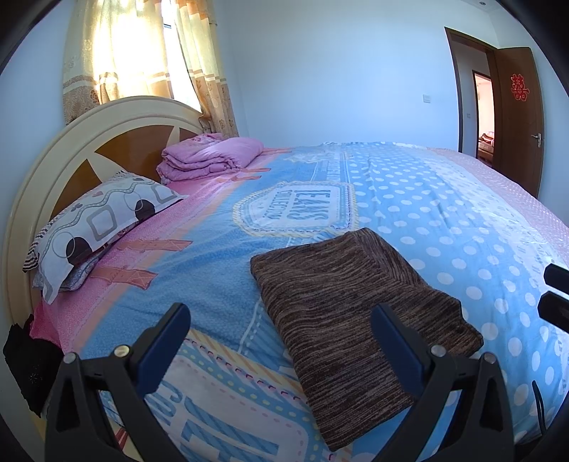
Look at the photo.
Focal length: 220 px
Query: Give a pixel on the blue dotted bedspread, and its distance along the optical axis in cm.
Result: <444, 220>, 39.3 centimetres
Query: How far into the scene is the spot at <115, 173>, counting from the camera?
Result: I'd estimate 75.5 centimetres.
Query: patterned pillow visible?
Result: Yes
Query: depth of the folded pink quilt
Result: It's 96.0 centimetres away.
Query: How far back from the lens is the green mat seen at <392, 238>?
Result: This image doesn't seem to have a green mat in it.
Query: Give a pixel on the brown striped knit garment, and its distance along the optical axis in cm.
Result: <355, 313>, 21.8 centimetres
